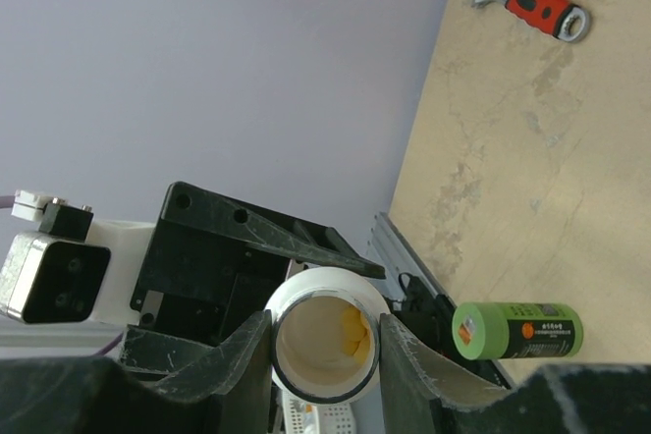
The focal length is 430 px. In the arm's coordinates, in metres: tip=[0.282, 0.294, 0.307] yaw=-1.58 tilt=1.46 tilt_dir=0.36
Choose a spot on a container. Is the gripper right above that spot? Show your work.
Container: pixel (500, 330)
Spot straight below the gripper: right of the image
Error right in the image ~ -0.170 m
Error up in the image ~ 0.028 m
Image right, in the arm's axes = (cos(yaw), sin(yaw)) = (cos(-1.58), sin(-1.58)) = (-0.009, -1.000)
Image up, in the arm's axes = (-sin(yaw), cos(yaw)) = (1.000, -0.009)
Move = error right * image right + error up * image up = -0.170 * (-0.009, -1.000) + 0.028 * (1.000, -0.009) = (0.030, 0.170) m
Goal = tip + move = (0.282, 0.294) + (0.030, 0.170) = (0.312, 0.464) m
Length of the move = sqrt(0.030**2 + 0.170**2) = 0.173 m
Lined up (within 0.02 m)? 0.173 >= 0.02, so no
